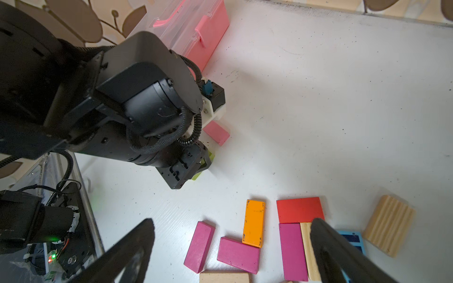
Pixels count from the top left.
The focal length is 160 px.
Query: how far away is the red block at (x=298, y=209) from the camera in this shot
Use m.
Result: Depth: 0.23 m.
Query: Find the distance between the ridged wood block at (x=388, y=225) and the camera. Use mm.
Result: Roughly 194 mm.
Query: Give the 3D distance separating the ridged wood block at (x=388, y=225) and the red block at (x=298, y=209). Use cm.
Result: Best guess: 10 cm.
